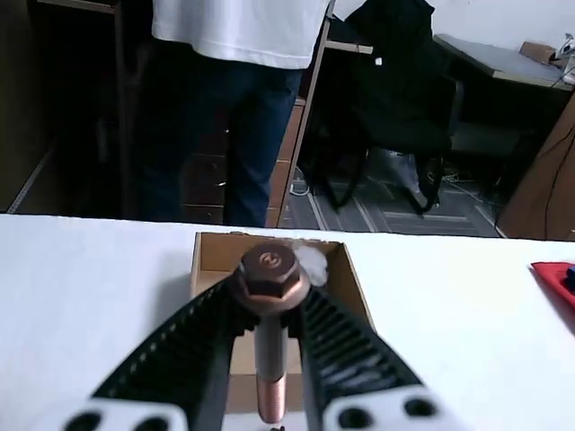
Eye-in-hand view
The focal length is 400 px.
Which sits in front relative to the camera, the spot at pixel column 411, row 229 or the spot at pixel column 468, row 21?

The spot at pixel column 411, row 229.

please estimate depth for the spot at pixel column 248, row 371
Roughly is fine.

Around 0.4 m.

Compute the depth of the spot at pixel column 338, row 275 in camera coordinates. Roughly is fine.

Around 0.4 m.

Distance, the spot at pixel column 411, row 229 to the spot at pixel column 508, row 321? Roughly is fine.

Around 1.5 m.

